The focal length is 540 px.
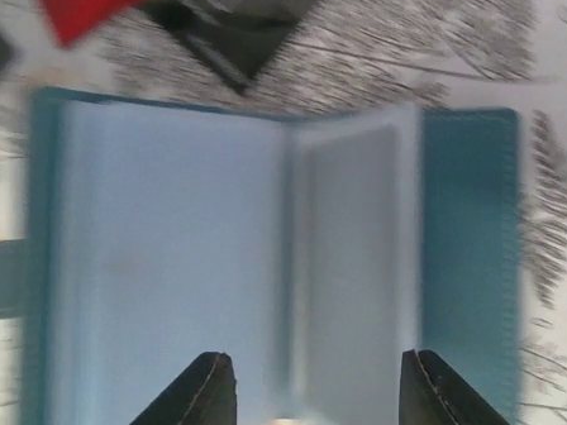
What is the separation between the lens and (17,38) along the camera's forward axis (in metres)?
0.217

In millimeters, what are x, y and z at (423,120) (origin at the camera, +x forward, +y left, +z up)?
(177, -47, 31)

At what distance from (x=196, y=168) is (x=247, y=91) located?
0.047m

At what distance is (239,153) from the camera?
0.167m

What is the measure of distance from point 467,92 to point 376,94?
0.030 metres

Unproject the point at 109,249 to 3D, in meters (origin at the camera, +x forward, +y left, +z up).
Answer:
(0.149, 0.046, -0.010)

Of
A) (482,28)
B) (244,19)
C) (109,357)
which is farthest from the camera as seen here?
(244,19)

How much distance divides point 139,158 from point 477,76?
0.110 meters

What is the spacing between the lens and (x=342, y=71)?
18.5cm

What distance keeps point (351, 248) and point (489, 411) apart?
3.78 inches

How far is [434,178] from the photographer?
0.579ft

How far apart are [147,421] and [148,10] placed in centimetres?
17.1

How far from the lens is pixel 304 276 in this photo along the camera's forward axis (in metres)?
0.178

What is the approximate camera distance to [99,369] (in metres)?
0.150

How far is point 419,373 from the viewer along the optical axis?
0.084 metres

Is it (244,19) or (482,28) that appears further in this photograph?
(244,19)

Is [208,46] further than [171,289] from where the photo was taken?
Yes

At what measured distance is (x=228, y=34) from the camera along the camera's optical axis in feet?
0.640

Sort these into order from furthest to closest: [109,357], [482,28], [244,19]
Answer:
1. [244,19]
2. [482,28]
3. [109,357]

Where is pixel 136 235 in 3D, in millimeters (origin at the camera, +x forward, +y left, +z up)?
(152, 40, -6)

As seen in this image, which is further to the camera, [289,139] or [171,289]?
[289,139]

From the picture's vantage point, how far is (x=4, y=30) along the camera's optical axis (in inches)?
8.60
